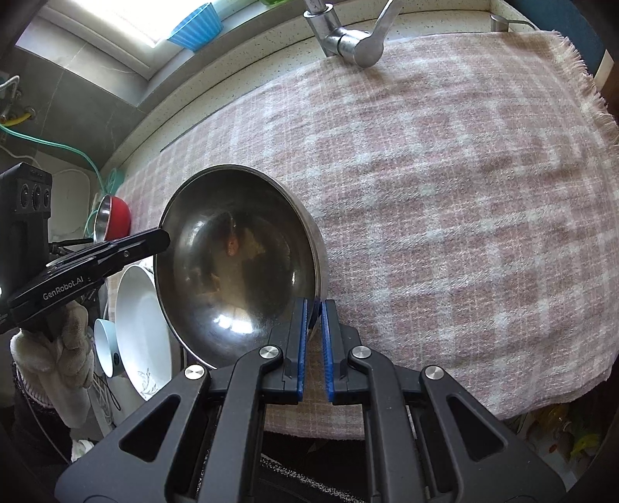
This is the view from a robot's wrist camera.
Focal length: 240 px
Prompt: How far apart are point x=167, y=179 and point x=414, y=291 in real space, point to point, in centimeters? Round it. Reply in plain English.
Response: ~37 centimetres

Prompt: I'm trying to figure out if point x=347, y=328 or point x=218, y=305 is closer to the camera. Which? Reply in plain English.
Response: I'd say point x=347, y=328.

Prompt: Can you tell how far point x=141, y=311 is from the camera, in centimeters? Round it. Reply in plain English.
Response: Depth: 28 centimetres.

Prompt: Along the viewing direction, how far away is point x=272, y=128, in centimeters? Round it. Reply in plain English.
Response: Point x=272, y=128 sits about 25 centimetres away.

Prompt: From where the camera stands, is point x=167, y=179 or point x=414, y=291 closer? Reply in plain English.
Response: Point x=414, y=291 sits closer.

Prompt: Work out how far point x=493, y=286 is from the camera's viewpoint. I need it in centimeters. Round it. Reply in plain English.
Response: Looks like 15 centimetres.

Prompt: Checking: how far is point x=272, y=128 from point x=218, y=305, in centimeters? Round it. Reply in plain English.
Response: My estimate is 20 centimetres.

